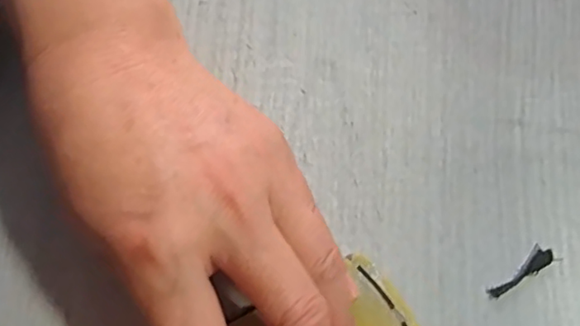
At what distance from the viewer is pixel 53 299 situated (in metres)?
0.243

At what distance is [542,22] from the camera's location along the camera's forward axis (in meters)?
0.274

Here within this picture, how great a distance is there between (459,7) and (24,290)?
226mm

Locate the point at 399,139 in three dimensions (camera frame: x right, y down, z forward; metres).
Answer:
(0.048, -0.010, 0.260)

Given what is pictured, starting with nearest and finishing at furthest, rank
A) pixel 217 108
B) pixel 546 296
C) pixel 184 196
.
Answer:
pixel 184 196 → pixel 217 108 → pixel 546 296

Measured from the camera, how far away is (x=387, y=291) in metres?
0.243

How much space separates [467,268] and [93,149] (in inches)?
6.08

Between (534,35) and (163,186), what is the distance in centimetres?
18.5

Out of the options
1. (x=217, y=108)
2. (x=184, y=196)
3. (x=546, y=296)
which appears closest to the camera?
(x=184, y=196)

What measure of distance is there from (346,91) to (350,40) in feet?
0.081

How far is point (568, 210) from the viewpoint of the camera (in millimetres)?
254

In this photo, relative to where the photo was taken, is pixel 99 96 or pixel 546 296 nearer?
pixel 99 96

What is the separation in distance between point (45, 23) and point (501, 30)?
19.3cm

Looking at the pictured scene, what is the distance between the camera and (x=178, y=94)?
0.704 ft

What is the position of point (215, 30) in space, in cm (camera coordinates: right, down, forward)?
(-3.4, -6.0, 27.3)

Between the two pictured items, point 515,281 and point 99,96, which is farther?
point 515,281

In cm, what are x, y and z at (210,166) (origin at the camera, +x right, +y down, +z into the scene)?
(-2.6, 0.1, 19.8)

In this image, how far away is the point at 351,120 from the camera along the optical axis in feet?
0.863

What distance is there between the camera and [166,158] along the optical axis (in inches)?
7.77

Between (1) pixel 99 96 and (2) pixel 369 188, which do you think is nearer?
(1) pixel 99 96

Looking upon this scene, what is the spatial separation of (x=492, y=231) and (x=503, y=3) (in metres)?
0.107

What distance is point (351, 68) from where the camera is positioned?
26.8 cm

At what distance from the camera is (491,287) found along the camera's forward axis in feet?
0.808
